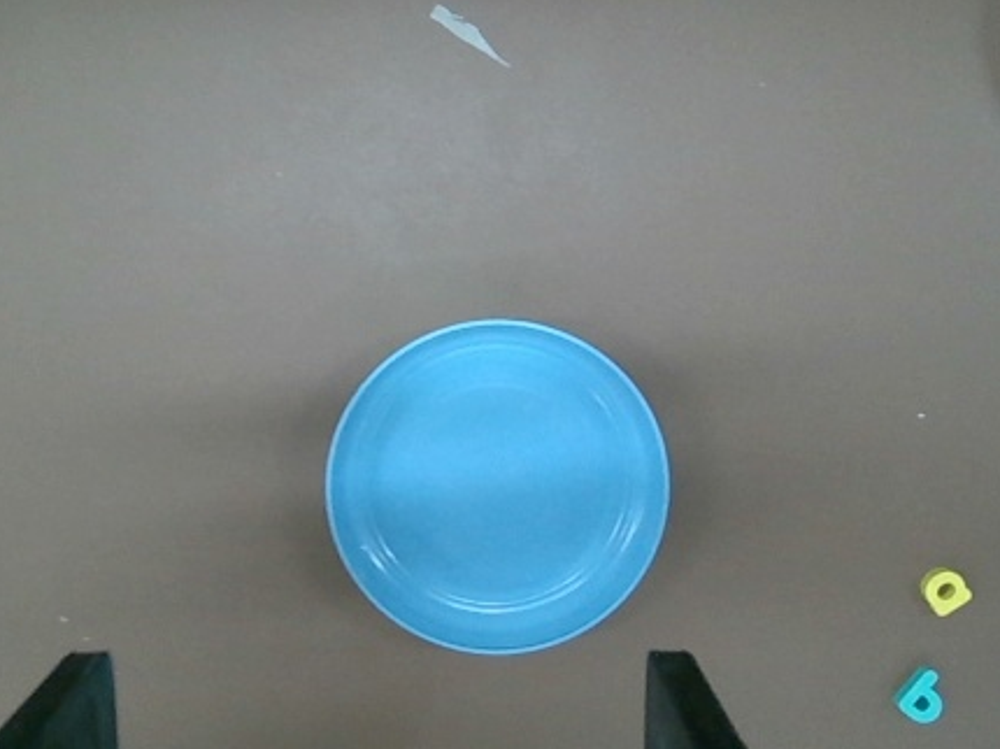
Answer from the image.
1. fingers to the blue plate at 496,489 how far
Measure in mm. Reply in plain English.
The distance from the fingertips to the blue plate at 496,489 is 378 mm.
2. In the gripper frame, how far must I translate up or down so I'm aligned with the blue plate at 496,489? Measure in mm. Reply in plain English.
In the gripper's frame, the vertical correction needed to align with the blue plate at 496,489 is 65 mm down.
